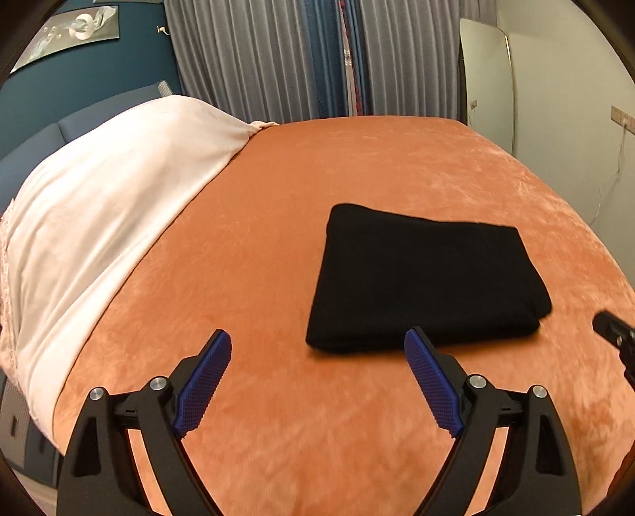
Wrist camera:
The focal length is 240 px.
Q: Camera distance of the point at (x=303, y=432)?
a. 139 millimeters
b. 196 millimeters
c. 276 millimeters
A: b
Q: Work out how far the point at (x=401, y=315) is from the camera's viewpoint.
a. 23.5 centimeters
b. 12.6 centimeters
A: a
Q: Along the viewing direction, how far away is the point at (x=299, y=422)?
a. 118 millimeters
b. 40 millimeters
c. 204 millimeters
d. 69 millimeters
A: c
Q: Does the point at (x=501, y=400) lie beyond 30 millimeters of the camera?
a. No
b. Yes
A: b
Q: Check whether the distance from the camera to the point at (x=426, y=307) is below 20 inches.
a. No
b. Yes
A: b
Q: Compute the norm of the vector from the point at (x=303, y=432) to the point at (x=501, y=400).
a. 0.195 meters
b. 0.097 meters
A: a
